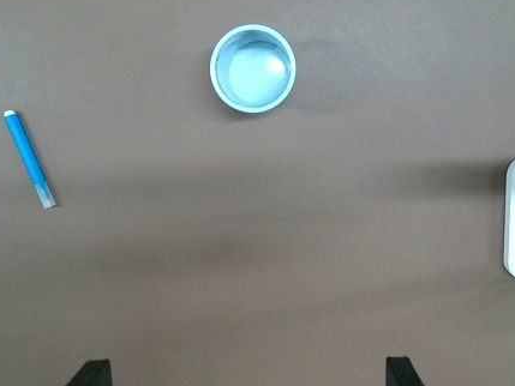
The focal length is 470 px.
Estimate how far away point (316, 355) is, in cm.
66.0
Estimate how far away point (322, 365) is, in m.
0.663
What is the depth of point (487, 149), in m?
0.591
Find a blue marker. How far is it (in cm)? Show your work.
Position in the image: (15, 122)
Edges: (9, 110), (49, 206)
Size in pixels = sqrt((49 - 9)**2 + (206 - 110)**2) = 104 px
Actual size ~ 13.1 cm
Depth = focal length * actual size / size in pixels = 470 * 13.1 / 104 = 59.2 cm
